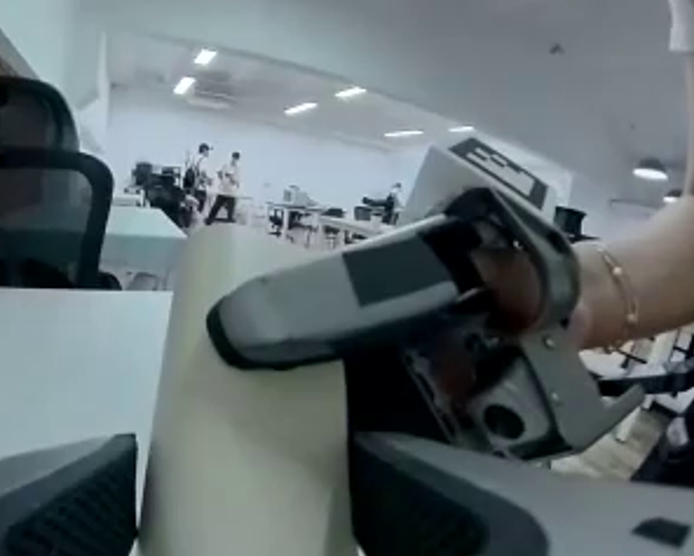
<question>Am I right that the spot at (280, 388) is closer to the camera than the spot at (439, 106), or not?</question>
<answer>yes</answer>
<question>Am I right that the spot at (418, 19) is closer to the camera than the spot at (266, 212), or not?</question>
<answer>yes</answer>
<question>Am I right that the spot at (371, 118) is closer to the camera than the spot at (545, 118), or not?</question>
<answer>no</answer>
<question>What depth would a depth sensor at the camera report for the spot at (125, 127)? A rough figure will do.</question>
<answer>roughly 4.2m</answer>
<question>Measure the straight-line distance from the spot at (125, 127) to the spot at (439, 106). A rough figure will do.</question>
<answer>roughly 4.2m</answer>
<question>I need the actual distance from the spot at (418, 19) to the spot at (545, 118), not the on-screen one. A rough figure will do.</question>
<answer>roughly 2.3m</answer>
